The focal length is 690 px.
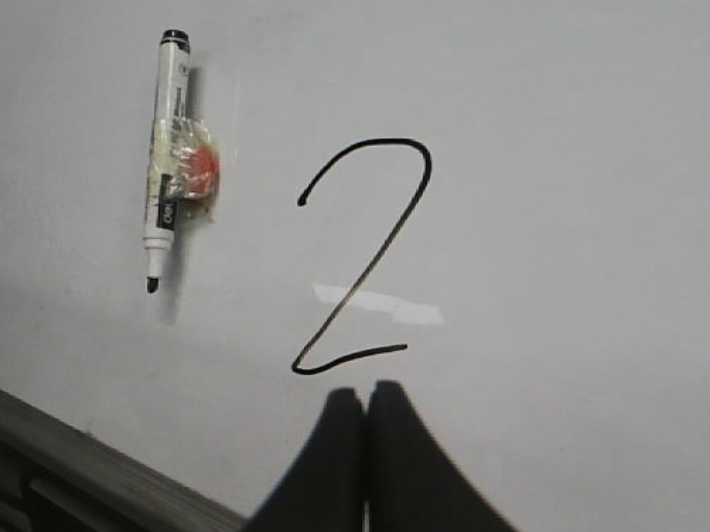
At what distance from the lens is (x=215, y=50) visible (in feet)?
1.238

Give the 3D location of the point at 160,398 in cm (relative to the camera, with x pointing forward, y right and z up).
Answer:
(35.3, -9.8, -6.6)

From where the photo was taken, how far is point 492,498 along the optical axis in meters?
0.247

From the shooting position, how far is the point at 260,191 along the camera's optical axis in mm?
339

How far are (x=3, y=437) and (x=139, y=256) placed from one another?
14.6 cm

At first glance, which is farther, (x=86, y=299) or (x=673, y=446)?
(x=86, y=299)

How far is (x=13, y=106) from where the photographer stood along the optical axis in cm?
49.3

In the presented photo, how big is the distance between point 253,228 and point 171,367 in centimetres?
8.3

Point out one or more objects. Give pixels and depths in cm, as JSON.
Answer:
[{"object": "whiteboard", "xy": [589, 136], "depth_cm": 24.8}, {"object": "white marker pen", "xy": [166, 157], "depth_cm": 34.8}]

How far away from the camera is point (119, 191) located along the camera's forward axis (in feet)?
1.326

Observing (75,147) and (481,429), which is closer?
(481,429)

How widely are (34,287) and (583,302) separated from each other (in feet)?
1.119

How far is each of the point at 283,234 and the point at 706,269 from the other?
0.592ft

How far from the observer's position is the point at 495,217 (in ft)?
0.865

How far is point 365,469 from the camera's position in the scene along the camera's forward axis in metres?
0.093

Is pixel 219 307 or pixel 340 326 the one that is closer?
pixel 340 326

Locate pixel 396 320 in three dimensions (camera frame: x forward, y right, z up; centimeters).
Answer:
(28.1, 1.7, -2.2)

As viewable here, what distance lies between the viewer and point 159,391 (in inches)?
13.97
